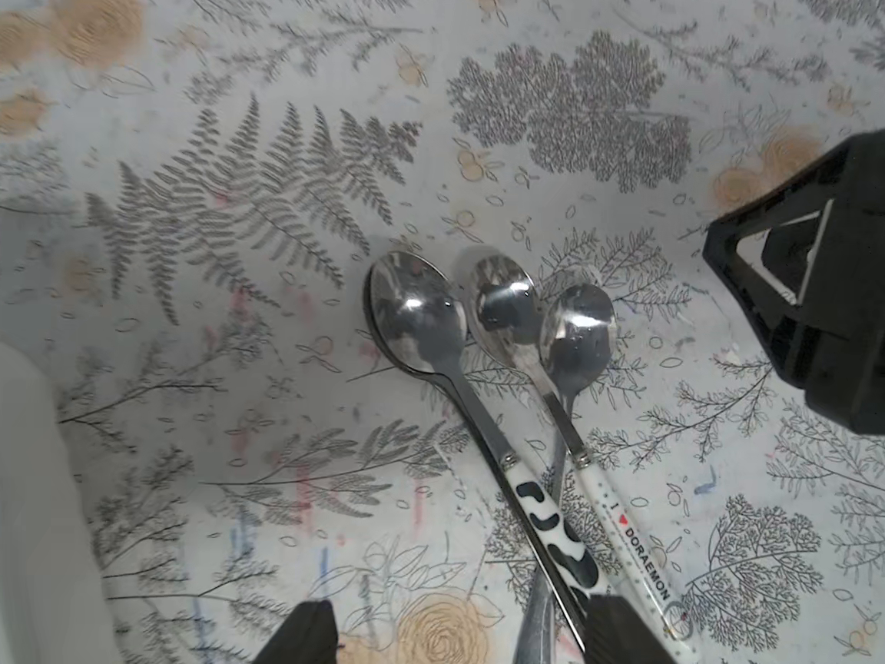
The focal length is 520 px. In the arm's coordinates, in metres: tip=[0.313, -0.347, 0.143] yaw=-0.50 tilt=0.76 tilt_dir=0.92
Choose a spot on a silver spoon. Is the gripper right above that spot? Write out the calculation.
Silver spoon: pixel (502, 289)
Going straight down, the gripper lands at: (411, 543)
Offset right in the image ≈ 0.037 m
Offset up in the image ≈ 0.100 m
Image right, in the arm's axes = (cos(yaw), sin(yaw)) = (cos(-0.50), sin(-0.50)) = (0.878, -0.479)
Image up, in the arm's axes = (-sin(yaw), cos(yaw)) = (0.479, 0.878)
Move = offset right × image right + offset up × image up = 0.037 × (0.878, -0.479) + 0.100 × (0.479, 0.878) = (0.080, 0.070) m
Target = tip + move = (0.313, -0.347) + (0.080, 0.070) = (0.393, -0.277) m
Length of the move = √(0.080² + 0.070²) = 0.106 m
Lined up (within 0.02 m)? 0.106 ≥ 0.02, so no
